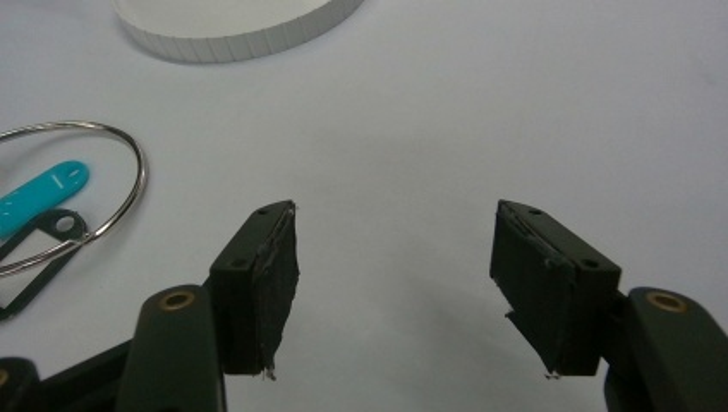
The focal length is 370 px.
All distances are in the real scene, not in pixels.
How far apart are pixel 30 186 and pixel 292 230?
0.521 feet

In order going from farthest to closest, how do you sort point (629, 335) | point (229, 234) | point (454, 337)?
point (229, 234)
point (454, 337)
point (629, 335)

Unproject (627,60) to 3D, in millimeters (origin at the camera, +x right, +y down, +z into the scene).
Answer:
(136, -74, 190)

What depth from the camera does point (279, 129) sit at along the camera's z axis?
0.182m

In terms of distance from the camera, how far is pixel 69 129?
7.52 inches

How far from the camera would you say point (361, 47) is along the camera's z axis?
0.687 feet

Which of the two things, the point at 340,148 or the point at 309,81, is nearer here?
the point at 340,148

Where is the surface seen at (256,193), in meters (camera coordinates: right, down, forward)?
(-0.047, -0.005, 0.163)

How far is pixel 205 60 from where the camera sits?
21.0cm

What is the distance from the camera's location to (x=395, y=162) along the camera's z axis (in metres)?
0.167

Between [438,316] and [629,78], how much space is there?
0.513ft

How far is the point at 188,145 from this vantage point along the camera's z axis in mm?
180

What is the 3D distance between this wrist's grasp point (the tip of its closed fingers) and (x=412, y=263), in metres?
0.035

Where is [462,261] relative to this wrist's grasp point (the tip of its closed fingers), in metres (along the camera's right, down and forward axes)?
(0.029, 0.015, 0.029)

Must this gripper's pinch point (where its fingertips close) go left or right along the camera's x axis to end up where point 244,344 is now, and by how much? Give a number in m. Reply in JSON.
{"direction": "left", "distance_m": 0.029}

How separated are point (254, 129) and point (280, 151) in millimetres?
21

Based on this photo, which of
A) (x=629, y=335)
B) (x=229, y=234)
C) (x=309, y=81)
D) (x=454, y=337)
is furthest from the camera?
(x=309, y=81)

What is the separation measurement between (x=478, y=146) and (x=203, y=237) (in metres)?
0.125

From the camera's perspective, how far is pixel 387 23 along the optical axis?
0.720ft

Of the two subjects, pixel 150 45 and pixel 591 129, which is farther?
pixel 150 45

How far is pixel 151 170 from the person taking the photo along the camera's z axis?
0.569 ft

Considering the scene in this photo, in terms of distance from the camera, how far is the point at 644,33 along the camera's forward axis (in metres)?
0.200

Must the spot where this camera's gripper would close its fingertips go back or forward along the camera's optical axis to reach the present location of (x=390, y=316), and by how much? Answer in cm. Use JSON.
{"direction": "forward", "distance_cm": 2.0}

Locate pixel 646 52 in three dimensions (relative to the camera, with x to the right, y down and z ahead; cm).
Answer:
(14.7, -8.0, 19.3)

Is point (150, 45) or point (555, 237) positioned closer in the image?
point (555, 237)

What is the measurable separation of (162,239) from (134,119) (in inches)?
3.08

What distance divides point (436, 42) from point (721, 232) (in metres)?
0.154
